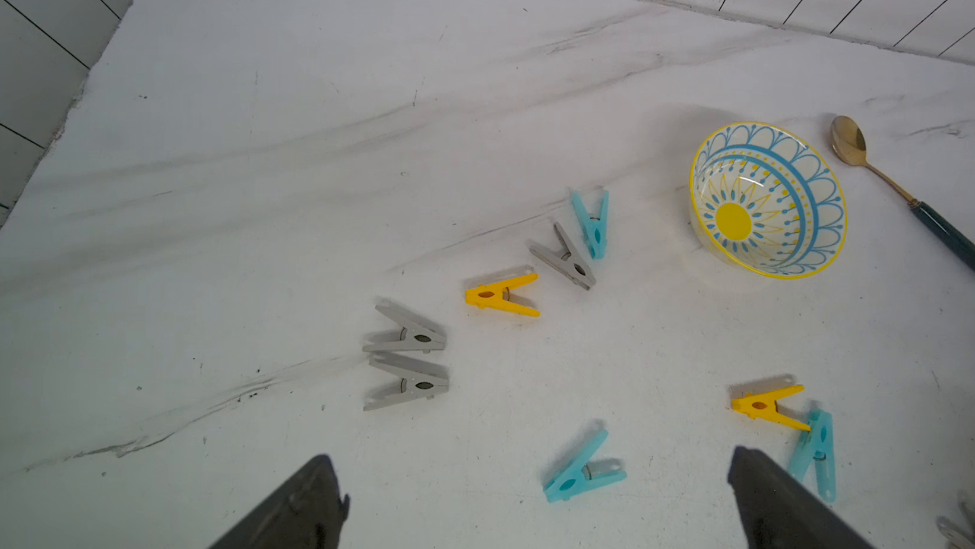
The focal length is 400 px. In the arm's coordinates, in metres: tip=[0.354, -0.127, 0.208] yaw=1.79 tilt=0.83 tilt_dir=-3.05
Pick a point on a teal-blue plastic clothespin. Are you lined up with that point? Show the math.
Teal-blue plastic clothespin: at (581, 470)
Spot straight below the gripper: (485, 421)
Error right in the image ≈ 0.063 m
Error up in the image ≈ -0.028 m
Image right, in the arm's axes = (cos(yaw), sin(yaw)) = (cos(1.79), sin(1.79)) = (-0.217, 0.976)
Image up, in the arm's axes = (-sin(yaw), cos(yaw)) = (-0.976, -0.217)
Move = error right × image right + error up × image up = 0.063 × (-0.217, 0.976) + (-0.028) × (-0.976, -0.217) = (0.014, 0.068) m
Goal = tip + move = (0.354, -0.127) + (0.014, 0.068) = (0.368, -0.059) m
Distance to move = √(0.014² + 0.068²) = 0.069 m
Lined up (within 0.02 m)? 0.069 ≥ 0.02, so no
